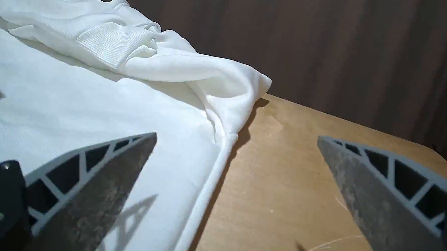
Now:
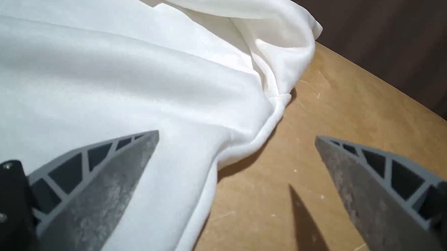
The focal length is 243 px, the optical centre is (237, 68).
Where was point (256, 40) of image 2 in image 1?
[207, 96]
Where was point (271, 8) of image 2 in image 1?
[214, 68]
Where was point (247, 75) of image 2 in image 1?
[201, 125]
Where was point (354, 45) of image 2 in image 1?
[317, 96]
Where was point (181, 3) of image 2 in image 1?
[141, 76]
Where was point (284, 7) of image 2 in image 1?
[225, 66]
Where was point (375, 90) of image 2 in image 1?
[329, 126]
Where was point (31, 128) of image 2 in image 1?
hidden
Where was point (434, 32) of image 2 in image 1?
[386, 69]
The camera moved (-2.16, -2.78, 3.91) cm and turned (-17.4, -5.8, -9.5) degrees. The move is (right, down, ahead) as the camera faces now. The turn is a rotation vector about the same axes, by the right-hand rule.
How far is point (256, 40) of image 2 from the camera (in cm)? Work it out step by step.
Match in image 1: (207, 96)
Lens distortion: small
Corrected for the turn = (207, 96) rotated by (17.4, 5.8, 9.5) degrees = (234, 19)
Shift in x = 234 - 256 = -22 px
Pixels from centre = 234 - 237 = -3 px
Depth = (focal length * move right - pixels from centre * move ahead) / shift = (243 * (-2.16) - (-3) * 3.91) / (-22) = (-524.88 - (-11.73)) / (-22) = -513.15 / (-22) = 23.3 cm
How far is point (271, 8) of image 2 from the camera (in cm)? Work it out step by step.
Match in image 1: (214, 68)
Lens distortion: small
Corrected for the turn = (214, 68) rotated by (17.4, 5.8, 9.5) degrees = (245, -10)
Shift in x = 245 - 271 = -26 px
Pixels from centre = 245 - 237 = 8 px
Depth = (focal length * move right - pixels from centre * move ahead) / shift = (243 * (-2.16) - 8 * 3.91) / (-26) = (-524.88 - 31.28) / (-26) = -556.16 / (-26) = 21.4 cm
